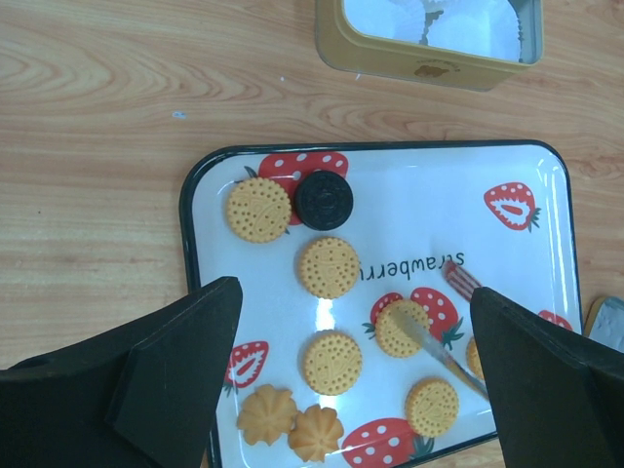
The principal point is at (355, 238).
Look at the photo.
Q: Using the camera's axis convention (x right, y down, z forward), give the vector in millimetres that goes from the gripper's fingertips to the golden cookie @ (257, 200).
A: (-70, -46, 156)
